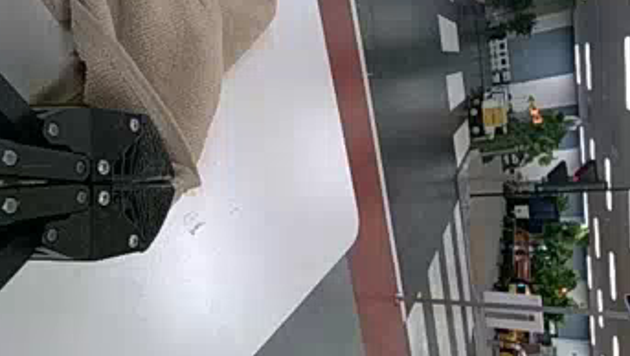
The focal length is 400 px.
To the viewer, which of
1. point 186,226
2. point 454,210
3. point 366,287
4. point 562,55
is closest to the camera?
point 186,226

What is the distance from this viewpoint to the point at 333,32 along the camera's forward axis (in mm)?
2636

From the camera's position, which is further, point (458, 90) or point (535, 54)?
point (535, 54)

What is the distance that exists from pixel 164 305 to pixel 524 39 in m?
14.611

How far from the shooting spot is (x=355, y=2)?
3.067 meters

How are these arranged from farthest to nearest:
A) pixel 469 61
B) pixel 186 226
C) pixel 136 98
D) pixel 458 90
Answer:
pixel 469 61, pixel 458 90, pixel 186 226, pixel 136 98

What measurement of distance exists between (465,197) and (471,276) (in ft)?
4.344

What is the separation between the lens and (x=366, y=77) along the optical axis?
312.4 cm

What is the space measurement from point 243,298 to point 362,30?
122.23 inches

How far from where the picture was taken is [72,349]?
0.230m

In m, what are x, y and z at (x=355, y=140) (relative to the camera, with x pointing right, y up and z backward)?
(0.281, 0.264, -2.814)

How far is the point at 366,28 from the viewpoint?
3.221m

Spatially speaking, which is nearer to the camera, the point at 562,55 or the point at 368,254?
the point at 368,254

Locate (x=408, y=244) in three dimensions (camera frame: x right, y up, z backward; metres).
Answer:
(0.887, -0.639, -3.806)

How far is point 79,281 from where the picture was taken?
238 mm

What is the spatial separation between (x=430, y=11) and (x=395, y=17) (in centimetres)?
192.8

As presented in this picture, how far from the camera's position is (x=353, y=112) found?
2.834 metres

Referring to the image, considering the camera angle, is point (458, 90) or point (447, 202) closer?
point (447, 202)

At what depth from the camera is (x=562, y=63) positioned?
12.226m

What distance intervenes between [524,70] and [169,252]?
47.449 feet

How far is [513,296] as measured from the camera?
693.9cm

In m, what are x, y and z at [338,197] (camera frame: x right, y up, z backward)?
(0.033, -0.027, -0.556)

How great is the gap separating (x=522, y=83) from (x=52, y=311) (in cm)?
1448.2
